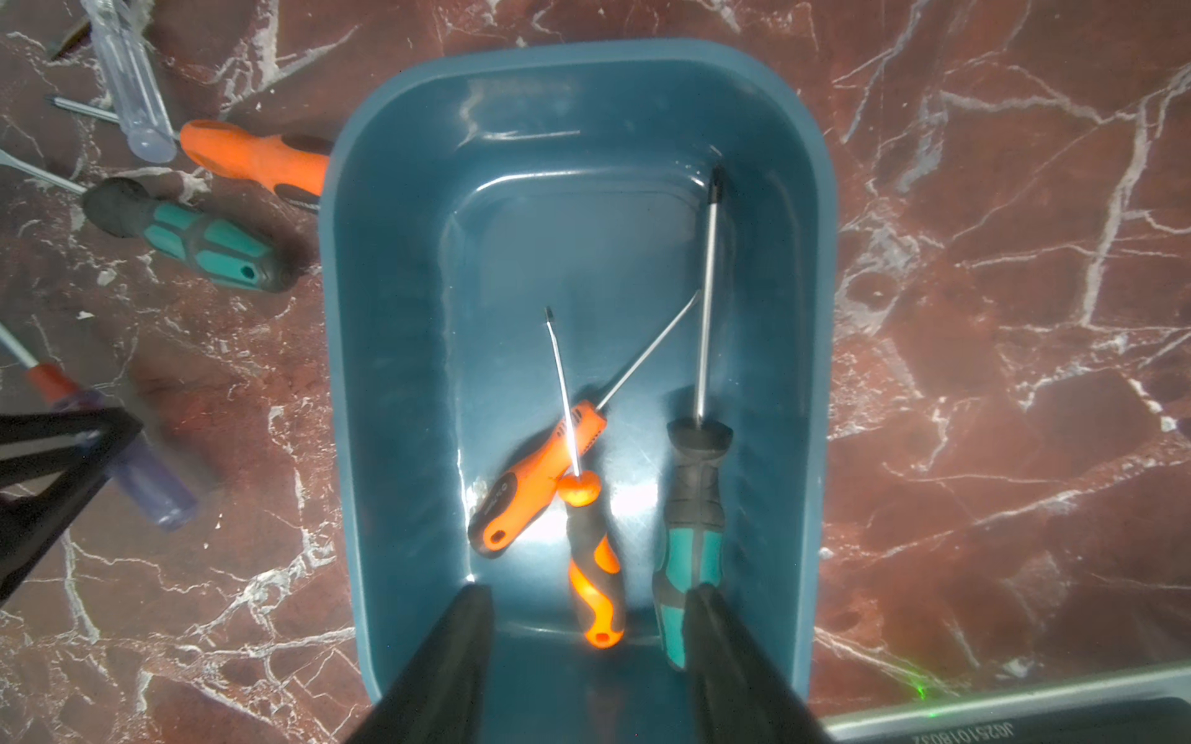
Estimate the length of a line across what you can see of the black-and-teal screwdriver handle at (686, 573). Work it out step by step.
Physical size ~ 10.5 cm
Endpoints: (677, 668), (702, 421)
Apparent size = sqrt((702 - 677)**2 + (668 - 421)**2) = 248 px
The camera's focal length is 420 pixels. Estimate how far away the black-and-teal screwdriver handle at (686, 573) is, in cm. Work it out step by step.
Depth = focal length * physical size / apparent size = 420 * 10.5 / 248 = 17.8 cm
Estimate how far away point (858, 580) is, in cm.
20.4
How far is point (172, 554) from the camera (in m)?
0.247
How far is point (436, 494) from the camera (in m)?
0.204
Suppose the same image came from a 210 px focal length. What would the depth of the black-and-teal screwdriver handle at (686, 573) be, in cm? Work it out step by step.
Depth = focal length * physical size / apparent size = 210 * 10.5 / 248 = 8.9 cm
